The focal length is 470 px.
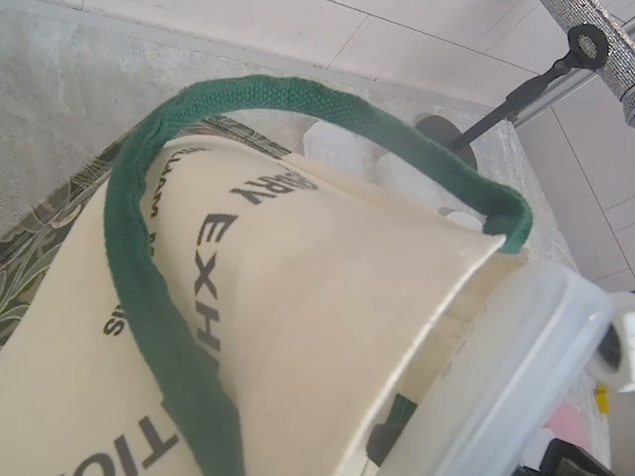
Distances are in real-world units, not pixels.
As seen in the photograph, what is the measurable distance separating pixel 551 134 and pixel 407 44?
383 millimetres

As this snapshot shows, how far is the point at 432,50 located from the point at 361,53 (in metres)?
0.113

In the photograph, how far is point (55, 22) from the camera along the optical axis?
1.308 feet

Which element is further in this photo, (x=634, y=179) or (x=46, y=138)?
(x=634, y=179)

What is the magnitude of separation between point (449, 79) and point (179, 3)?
44.3cm

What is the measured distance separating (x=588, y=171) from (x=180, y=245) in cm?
88.2

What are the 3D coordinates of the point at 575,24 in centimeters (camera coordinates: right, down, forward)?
(27.3, -21.5, 55.4)

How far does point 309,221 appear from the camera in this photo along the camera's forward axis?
11.4cm

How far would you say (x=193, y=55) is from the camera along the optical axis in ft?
1.584

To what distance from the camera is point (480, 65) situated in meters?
0.760

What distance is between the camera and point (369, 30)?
0.609 m

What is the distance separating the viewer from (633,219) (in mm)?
814

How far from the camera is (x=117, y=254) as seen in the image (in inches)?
5.00

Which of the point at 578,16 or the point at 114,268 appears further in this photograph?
the point at 578,16

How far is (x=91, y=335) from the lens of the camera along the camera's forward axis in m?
0.125

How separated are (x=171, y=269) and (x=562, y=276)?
0.337 feet

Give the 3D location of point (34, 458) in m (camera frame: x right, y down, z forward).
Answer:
(-0.071, 0.051, 0.109)

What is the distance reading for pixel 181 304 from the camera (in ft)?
0.399

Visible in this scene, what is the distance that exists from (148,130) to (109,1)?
0.377 metres

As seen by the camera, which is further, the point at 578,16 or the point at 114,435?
the point at 578,16

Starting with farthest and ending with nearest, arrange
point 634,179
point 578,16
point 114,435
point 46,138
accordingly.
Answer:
point 634,179 > point 578,16 > point 46,138 > point 114,435

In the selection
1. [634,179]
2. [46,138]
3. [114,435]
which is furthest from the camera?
[634,179]

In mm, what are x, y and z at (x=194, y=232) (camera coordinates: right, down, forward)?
(-35, -1, 128)
